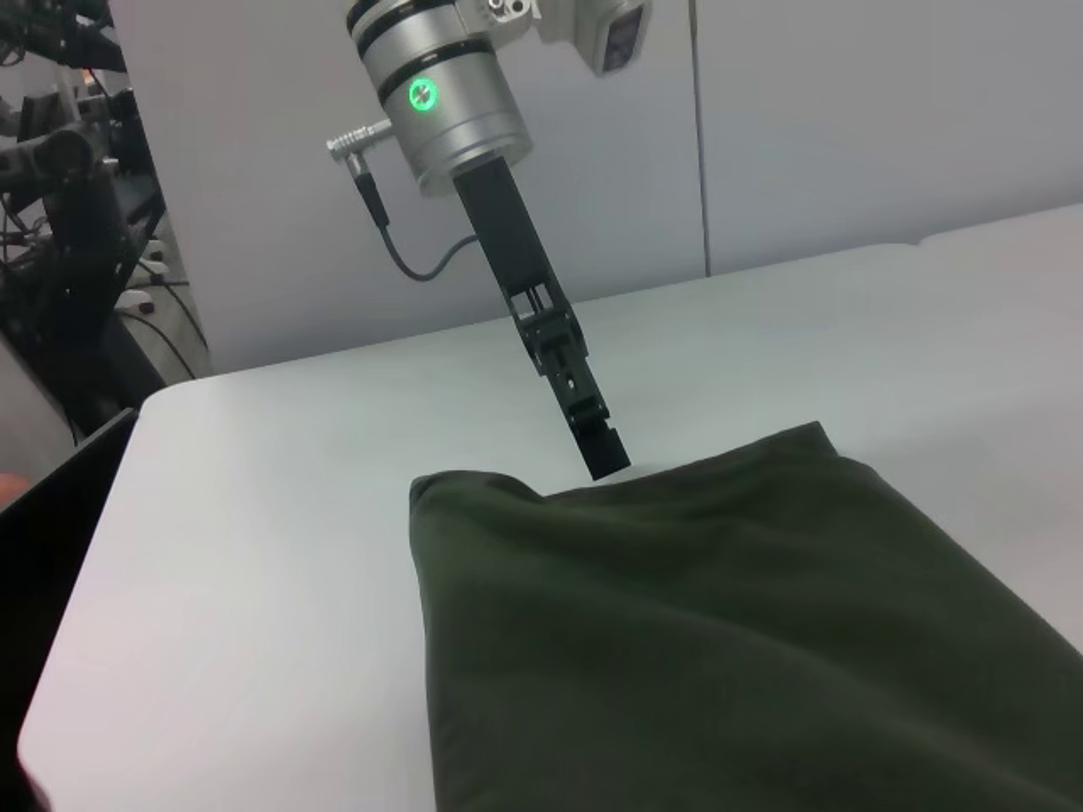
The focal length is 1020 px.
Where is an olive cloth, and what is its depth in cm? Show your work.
Pixel: (742, 630)
Edge pixels: (425, 618), (1039, 618)
Size in the image = 1039 - 425 = 614 px
True size ≈ 23.8 cm
Distance from the camera = focal length · true size / size in the image = 1020 · 23.8 / 614 = 39.5 cm
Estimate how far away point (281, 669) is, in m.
0.428
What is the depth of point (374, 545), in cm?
50.8
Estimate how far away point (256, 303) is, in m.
0.798
